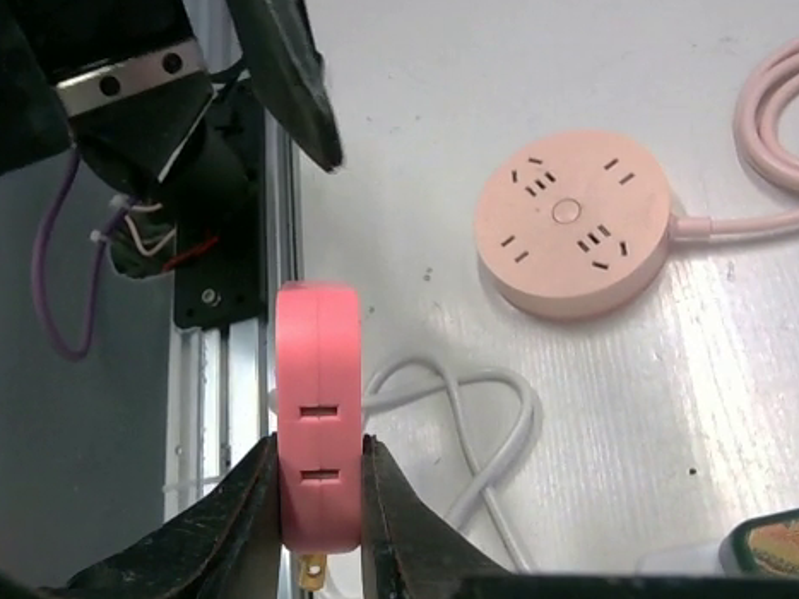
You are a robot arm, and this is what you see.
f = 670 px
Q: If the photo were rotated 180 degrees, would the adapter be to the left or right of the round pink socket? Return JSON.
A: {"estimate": "right"}
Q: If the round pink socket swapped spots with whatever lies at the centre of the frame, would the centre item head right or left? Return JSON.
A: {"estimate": "right"}
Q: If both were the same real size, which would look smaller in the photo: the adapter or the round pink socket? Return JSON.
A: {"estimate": "the round pink socket"}
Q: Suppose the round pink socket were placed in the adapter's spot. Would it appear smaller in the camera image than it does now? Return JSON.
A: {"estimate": "no"}
